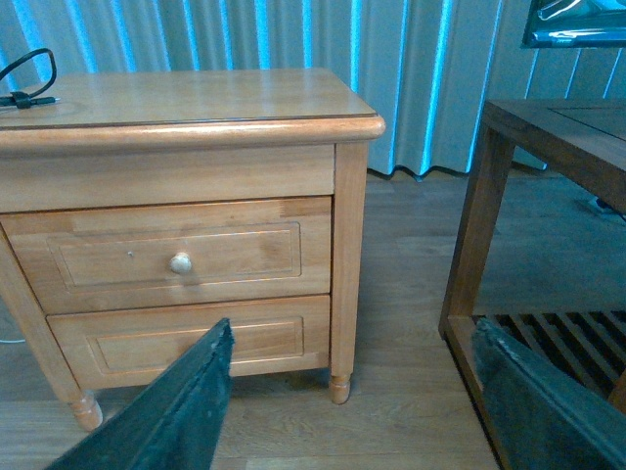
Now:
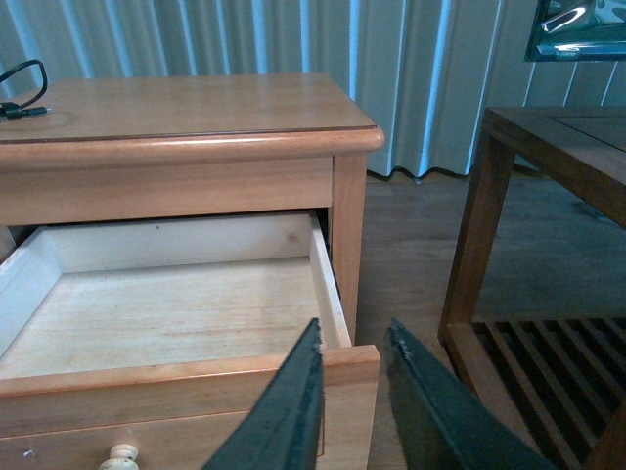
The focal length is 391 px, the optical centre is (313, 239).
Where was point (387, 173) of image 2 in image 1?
[389, 172]
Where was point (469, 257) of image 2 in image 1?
[469, 248]
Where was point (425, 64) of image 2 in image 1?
[427, 62]
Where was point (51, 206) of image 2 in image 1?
[59, 192]
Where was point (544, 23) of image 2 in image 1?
[540, 11]
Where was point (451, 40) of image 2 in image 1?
[452, 38]
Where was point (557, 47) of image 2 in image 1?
[553, 34]
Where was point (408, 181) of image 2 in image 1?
[409, 179]
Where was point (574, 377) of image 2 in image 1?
[574, 367]
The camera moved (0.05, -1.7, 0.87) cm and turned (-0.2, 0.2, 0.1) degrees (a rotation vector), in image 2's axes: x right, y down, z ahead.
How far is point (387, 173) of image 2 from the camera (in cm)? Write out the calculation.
In image 1: (389, 172)
Lens distortion: small
With the camera's turn undone = (389, 172) rotated by (0.2, -0.2, -0.1) degrees = (388, 171)
Shift in y = 171 - 173 = -2 px, too small to triangulate
Depth by eye ≈ 158.7 cm
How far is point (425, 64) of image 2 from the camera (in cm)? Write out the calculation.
In image 1: (427, 62)
Lens distortion: small
With the camera's turn undone = (427, 62) rotated by (0.2, -0.2, -0.1) degrees = (425, 60)
Shift in y = 60 - 64 = -4 px, too small to triangulate
Depth by eye ≈ 138.4 cm
